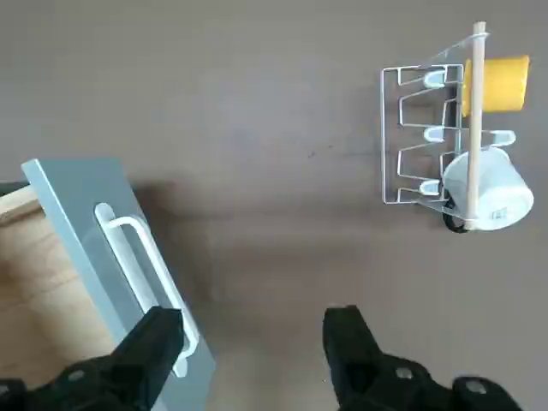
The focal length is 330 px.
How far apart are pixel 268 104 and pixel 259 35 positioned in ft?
0.366

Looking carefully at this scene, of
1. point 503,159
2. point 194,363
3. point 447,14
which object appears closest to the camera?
point 194,363

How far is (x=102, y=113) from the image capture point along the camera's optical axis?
1.849 feet

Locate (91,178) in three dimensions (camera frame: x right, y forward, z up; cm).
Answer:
(-19.4, 34.4, 3.2)

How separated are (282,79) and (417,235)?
364 mm

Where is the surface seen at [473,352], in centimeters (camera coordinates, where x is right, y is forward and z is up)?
(38.5, 64.0, -28.0)

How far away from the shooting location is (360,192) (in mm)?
586

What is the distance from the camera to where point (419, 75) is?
21.54 inches

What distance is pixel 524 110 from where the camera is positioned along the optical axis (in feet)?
1.830

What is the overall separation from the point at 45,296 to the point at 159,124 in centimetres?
31.1

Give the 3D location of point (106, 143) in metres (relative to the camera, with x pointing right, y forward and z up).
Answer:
(-0.296, 0.572, 0.114)

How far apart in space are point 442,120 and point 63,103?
646mm

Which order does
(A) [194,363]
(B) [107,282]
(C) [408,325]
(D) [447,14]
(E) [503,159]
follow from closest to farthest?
(B) [107,282] < (A) [194,363] < (E) [503,159] < (D) [447,14] < (C) [408,325]

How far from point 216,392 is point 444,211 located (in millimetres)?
548

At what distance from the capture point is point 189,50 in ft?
1.789

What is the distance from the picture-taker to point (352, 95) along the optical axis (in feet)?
1.828

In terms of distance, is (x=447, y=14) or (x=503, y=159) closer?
(x=503, y=159)

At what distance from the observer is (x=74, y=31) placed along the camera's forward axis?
1.773ft

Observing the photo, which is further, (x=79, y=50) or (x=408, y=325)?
(x=408, y=325)

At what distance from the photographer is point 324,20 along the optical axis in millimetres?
537

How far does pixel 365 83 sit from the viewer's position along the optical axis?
21.80 inches

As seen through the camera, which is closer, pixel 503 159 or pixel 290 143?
pixel 503 159

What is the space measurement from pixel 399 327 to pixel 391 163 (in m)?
0.314
